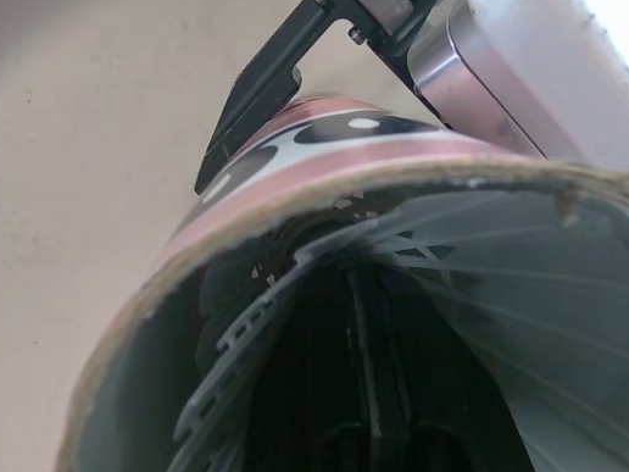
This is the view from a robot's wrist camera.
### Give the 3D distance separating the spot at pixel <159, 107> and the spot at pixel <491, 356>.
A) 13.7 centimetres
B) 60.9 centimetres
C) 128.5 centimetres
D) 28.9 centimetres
A

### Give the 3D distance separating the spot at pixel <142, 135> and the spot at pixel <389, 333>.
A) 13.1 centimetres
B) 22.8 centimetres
A

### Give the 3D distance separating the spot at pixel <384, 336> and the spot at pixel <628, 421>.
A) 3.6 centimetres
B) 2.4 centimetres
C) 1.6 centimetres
A

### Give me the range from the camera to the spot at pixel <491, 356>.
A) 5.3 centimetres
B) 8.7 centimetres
B

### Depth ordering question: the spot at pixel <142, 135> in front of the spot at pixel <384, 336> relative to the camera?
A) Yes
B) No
B

